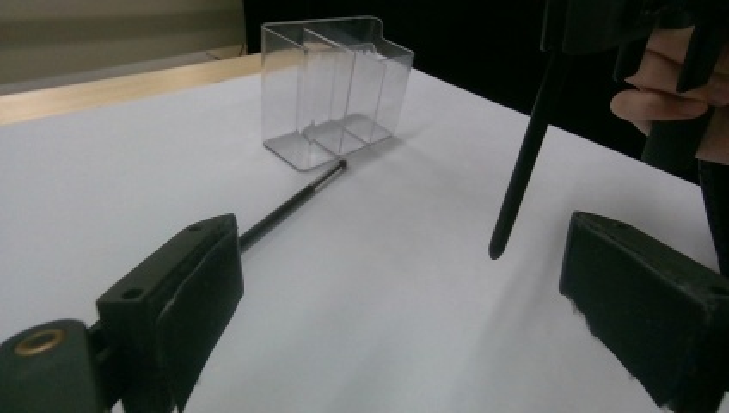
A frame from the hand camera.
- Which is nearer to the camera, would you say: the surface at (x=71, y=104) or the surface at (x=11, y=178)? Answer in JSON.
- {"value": "surface at (x=11, y=178)"}
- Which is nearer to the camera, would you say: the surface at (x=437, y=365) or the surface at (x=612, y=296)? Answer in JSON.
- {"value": "surface at (x=612, y=296)"}
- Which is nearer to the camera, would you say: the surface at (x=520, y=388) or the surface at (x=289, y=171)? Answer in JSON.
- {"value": "surface at (x=520, y=388)"}
